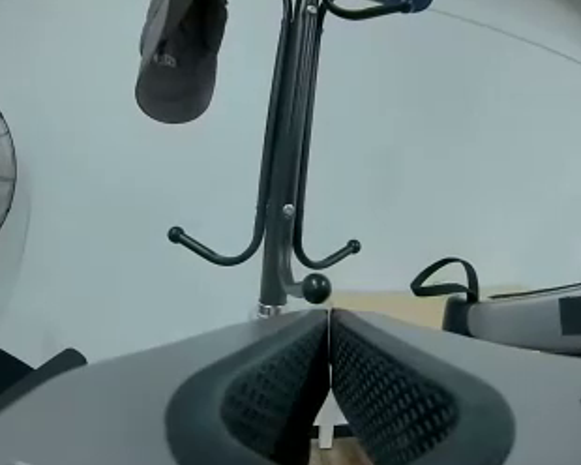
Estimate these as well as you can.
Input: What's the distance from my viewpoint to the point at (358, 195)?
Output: 1.20 m
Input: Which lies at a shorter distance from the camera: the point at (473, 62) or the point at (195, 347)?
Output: the point at (195, 347)
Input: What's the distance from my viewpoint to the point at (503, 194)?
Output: 1.25 m
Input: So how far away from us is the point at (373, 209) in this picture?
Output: 1.21 m
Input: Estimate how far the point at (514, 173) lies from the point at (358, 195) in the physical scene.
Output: 0.93 m
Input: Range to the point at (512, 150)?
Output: 1.23 m
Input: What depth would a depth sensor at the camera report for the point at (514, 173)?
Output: 1.24 m
